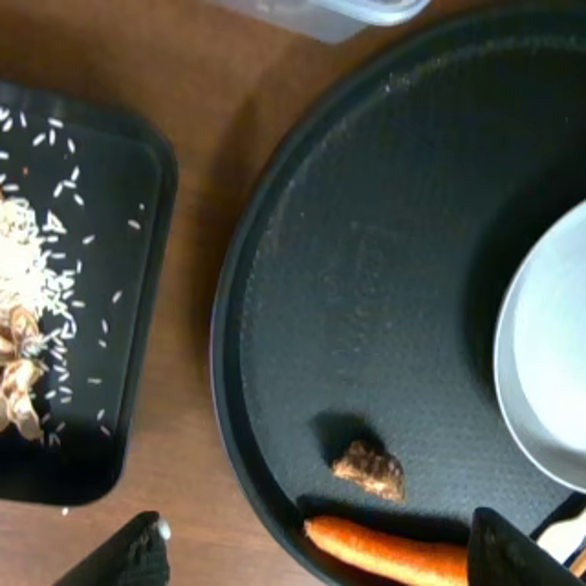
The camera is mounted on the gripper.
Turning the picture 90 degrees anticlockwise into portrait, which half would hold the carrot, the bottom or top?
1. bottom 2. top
2
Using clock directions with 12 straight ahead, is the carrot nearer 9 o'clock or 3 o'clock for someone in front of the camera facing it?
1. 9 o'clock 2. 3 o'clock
1
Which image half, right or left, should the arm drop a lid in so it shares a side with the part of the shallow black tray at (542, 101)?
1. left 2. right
2
